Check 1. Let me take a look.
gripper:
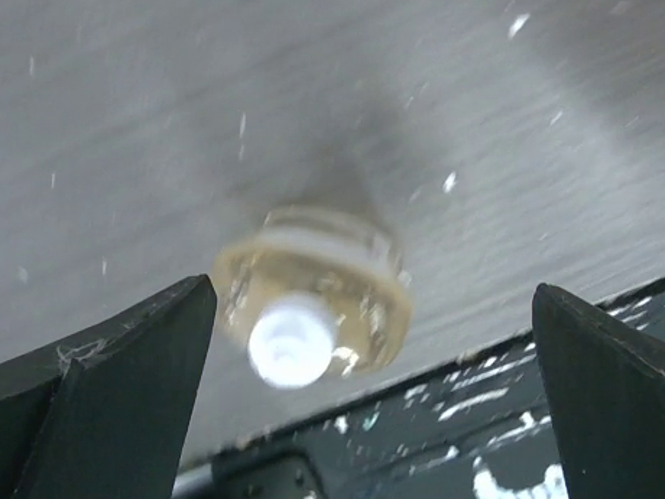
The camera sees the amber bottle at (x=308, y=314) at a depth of 20.3cm.
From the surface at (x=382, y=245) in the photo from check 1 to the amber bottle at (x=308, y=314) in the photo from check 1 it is 12.6cm.
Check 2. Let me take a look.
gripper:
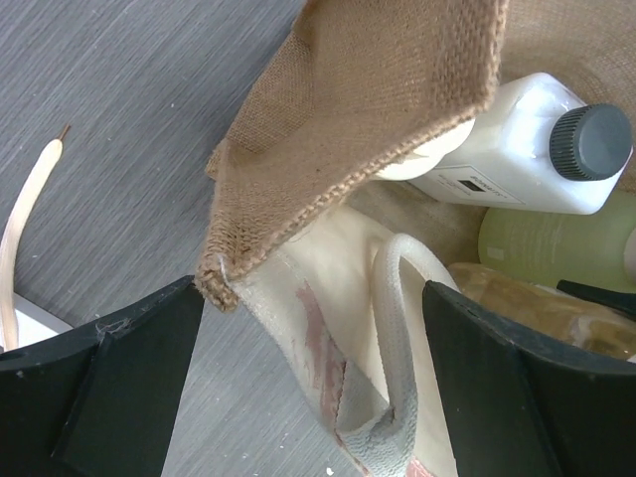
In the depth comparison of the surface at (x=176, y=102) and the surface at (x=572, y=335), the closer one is the surface at (x=572, y=335).
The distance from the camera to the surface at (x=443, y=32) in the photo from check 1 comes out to 34.4cm.
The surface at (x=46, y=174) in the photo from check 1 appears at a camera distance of 38.6cm.
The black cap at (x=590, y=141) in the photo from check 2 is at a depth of 17.5cm.
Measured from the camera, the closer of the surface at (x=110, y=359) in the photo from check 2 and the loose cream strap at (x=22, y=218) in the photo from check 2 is the surface at (x=110, y=359) in the photo from check 2.
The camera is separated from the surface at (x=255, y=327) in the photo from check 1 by 20.4cm.
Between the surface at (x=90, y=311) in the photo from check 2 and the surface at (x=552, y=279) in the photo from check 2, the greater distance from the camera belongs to the surface at (x=90, y=311) in the photo from check 2.
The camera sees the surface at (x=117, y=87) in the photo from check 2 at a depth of 28.8cm.
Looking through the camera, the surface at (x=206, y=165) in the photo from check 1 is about 37.5cm away.
